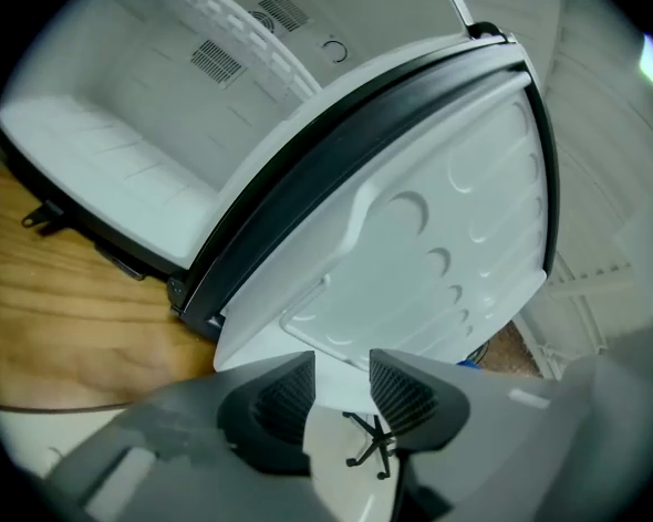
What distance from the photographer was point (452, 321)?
187mm

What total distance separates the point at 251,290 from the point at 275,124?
298mm

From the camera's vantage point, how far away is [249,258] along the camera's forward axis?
110 millimetres

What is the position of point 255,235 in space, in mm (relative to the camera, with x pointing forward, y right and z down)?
(103, -46, -17)

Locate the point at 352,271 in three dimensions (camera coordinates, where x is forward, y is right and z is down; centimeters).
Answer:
(13.5, 2.1, 0.9)

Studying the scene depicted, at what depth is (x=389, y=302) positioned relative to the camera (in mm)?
156

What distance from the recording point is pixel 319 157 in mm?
86

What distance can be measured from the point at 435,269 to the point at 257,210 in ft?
0.52

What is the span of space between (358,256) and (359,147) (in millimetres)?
76

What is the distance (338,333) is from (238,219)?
0.469ft

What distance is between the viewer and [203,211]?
21.6 cm

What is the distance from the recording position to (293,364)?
0.09m

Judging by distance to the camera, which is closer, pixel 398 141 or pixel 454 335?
pixel 398 141

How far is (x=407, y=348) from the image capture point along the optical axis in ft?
0.66

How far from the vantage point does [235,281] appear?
117 mm

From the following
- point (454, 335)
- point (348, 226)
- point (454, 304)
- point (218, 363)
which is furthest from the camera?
point (454, 335)

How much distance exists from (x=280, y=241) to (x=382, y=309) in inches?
4.61

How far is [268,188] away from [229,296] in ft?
0.29

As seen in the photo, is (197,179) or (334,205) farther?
(197,179)

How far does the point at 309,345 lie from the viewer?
0.17 meters

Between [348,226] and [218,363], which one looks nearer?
[348,226]

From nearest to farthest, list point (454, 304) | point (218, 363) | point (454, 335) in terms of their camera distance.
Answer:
point (218, 363), point (454, 304), point (454, 335)

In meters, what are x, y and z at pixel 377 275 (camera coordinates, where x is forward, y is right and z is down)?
(0.140, 0.044, 0.013)
